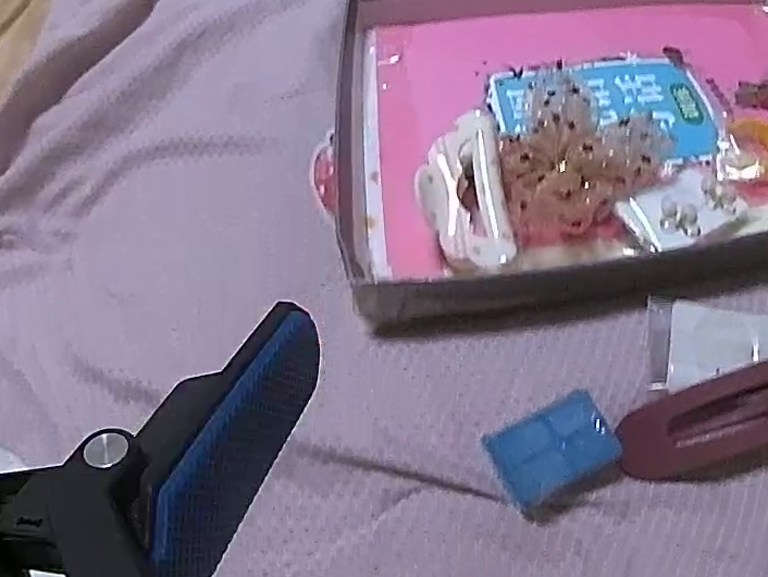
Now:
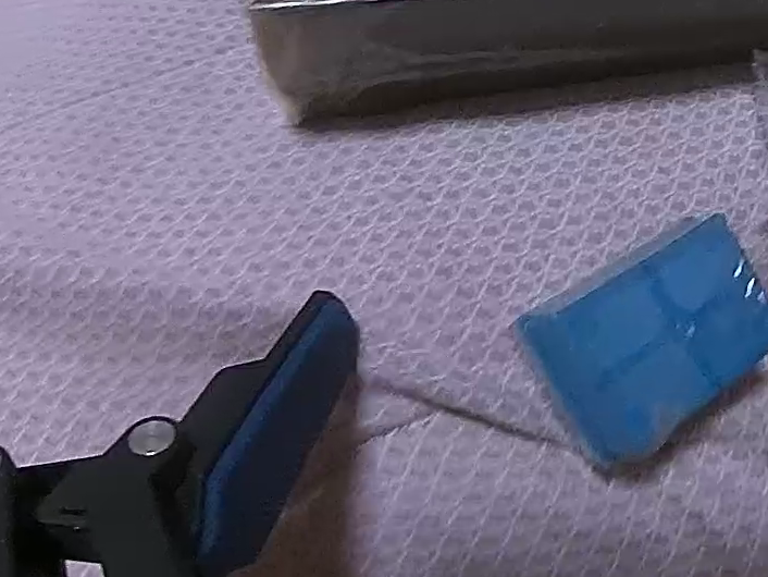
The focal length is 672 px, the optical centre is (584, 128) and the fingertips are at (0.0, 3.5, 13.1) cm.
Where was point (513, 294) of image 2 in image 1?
[486, 426]
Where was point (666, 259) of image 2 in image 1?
[555, 412]
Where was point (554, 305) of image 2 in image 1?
[498, 431]
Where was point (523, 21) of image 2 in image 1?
[497, 286]
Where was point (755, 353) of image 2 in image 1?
[599, 459]
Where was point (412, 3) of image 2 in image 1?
[434, 283]
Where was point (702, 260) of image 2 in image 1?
[572, 412]
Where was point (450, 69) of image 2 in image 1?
[459, 308]
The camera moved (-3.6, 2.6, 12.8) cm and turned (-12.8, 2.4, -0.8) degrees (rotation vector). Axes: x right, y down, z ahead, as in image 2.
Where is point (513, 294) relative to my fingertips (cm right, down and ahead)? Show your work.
Same point in image 1: (486, 426)
Lens distortion: too large to triangulate
Depth by eye: about 13.1 cm
Right of the camera = (x - centre x) * depth / focal length = (513 - 584) * 13.1 / 672 = -1.4 cm
Down from the camera = (y - centre y) * depth / focal length = (294 - 128) * 13.1 / 672 = 3.2 cm
Offset = (right, down, depth) - fingertips = (-1.4, 3.2, 13.1) - (0.0, 3.5, 13.1) = (-1.4, -0.3, 0.0) cm
Is that point where the fingertips would close? yes
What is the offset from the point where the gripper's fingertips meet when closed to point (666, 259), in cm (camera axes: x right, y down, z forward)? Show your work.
Same point in image 1: (555, 412)
Lens distortion: too large to triangulate
Depth by eye: about 11.6 cm
Right of the camera = (x - centre x) * depth / focal length = (666 - 584) * 11.6 / 672 = 1.4 cm
Down from the camera = (y - centre y) * depth / focal length = (259 - 128) * 11.6 / 672 = 2.3 cm
Offset = (right, down, depth) - fingertips = (1.4, 2.3, 11.6) - (0.0, 3.5, 13.1) = (1.4, -1.2, -1.5) cm
Is that point where the fingertips would close? maybe
